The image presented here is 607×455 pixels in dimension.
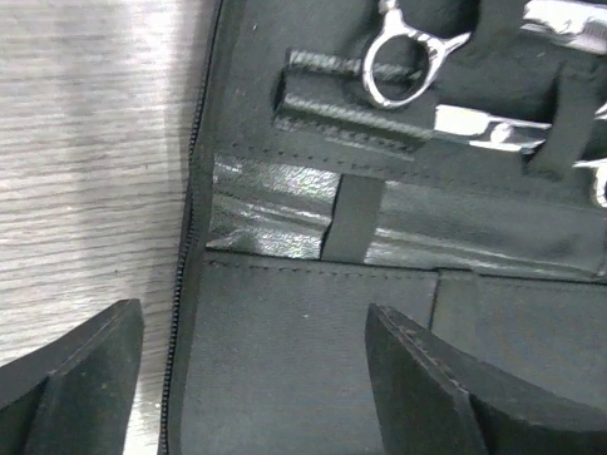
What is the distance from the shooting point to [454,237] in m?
0.22

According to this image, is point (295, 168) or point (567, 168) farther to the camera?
point (567, 168)

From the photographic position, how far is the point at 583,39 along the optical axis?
20.1 centimetres

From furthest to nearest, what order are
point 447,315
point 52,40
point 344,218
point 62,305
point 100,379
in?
point 447,315 → point 344,218 → point 62,305 → point 52,40 → point 100,379

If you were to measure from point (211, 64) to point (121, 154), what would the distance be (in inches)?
1.54

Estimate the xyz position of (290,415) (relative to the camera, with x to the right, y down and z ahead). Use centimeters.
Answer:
(-0.5, 7.2, 20.4)

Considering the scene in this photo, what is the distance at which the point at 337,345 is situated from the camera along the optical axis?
20.7cm

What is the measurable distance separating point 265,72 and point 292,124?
0.74 inches

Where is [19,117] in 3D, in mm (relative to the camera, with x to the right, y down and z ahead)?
(-82, -32, 150)

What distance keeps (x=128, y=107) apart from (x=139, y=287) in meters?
0.06

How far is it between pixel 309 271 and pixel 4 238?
0.334 ft

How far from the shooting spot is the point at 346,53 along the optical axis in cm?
17.8

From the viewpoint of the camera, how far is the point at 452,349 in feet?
0.35

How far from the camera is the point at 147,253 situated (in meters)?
0.18

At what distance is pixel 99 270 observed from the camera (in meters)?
0.17

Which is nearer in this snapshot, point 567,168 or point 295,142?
point 295,142

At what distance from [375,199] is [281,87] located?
56 millimetres

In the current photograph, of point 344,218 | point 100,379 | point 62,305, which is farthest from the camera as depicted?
point 344,218

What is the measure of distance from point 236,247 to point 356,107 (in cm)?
6.1

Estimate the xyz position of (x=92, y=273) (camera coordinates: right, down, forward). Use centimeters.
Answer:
(-7.0, 1.5, 17.3)

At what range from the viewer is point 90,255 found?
0.560 ft

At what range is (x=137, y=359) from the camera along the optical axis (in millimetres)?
137

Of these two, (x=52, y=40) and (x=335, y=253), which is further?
(x=335, y=253)
